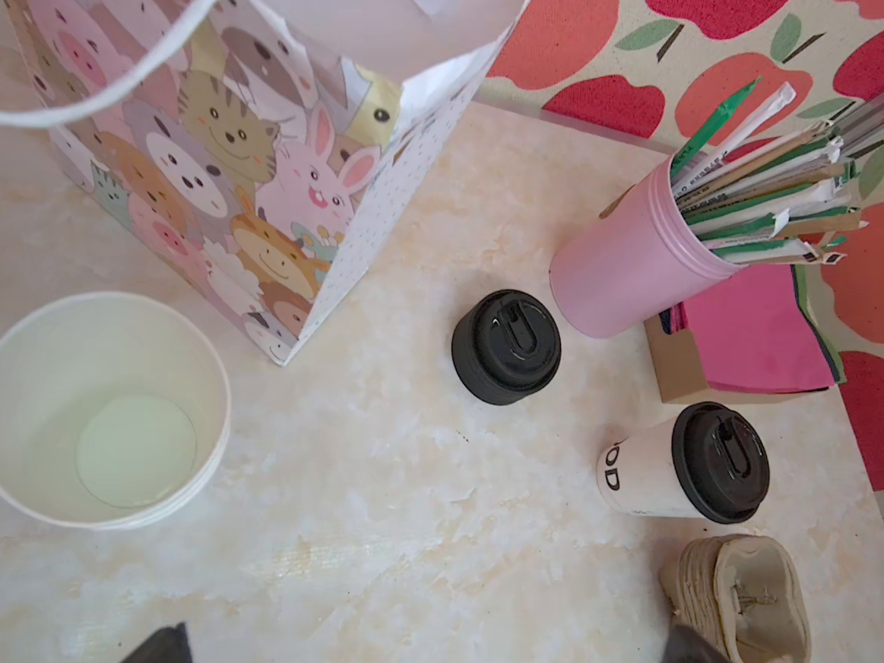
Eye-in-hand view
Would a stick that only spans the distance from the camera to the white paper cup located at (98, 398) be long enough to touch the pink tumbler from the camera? no
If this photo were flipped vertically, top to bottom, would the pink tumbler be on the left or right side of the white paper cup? right
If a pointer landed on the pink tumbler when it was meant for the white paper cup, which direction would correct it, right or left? left
